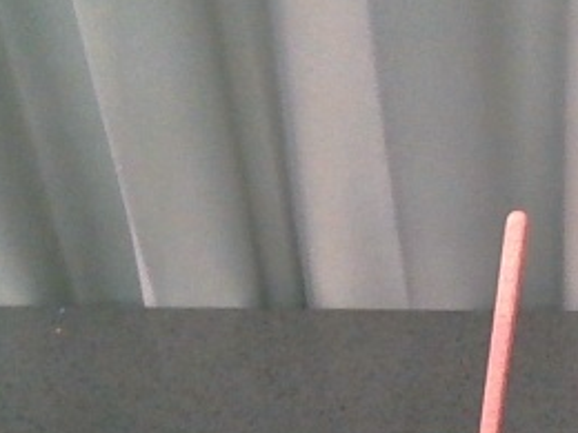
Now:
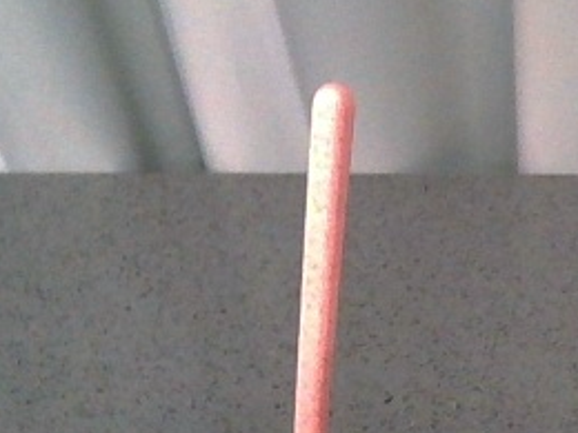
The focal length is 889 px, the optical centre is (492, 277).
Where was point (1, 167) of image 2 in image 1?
[149, 303]
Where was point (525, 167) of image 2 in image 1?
[571, 305]
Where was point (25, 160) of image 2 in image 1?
[170, 298]
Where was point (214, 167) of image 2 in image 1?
[321, 305]
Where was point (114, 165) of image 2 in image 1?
[240, 302]
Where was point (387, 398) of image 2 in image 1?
out of view
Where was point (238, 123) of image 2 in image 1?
[345, 267]
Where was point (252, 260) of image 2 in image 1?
[361, 373]
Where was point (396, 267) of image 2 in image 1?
[476, 378]
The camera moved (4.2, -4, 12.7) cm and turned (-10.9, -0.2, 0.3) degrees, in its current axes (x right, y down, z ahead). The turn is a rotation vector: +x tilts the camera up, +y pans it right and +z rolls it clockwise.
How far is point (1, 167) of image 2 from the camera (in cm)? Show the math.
Same point in image 1: (149, 303)
Lens distortion: small
Corrected for the turn = (149, 303) rotated by (10.9, 0.2, -0.3) degrees = (148, 135)
Parallax in x = 148 - 1 = 147 px
Pixels from centre = 148 - 492 = -344 px
Depth = (focal length * move right - pixels from centre * move ahead) / parallax = (889 * 4.2 - (-344) * 12.7) / 147 = (3733.8 - (-4368.8)) / 147 = 8102.6 / 147 = 55.1 cm
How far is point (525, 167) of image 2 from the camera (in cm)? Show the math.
Same point in image 1: (571, 305)
Lens distortion: small
Corrected for the turn = (571, 305) rotated by (10.9, 0.2, -0.3) degrees = (575, 134)
Parallax in x = 575 - 525 = 50 px
Pixels from centre = 575 - 492 = 83 px
Depth = (focal length * move right - pixels from centre * move ahead) / parallax = (889 * 4.2 - 83 * 12.7) / 50 = (3733.8 - 1054.1) / 50 = 2679.7 / 50 = 53.6 cm
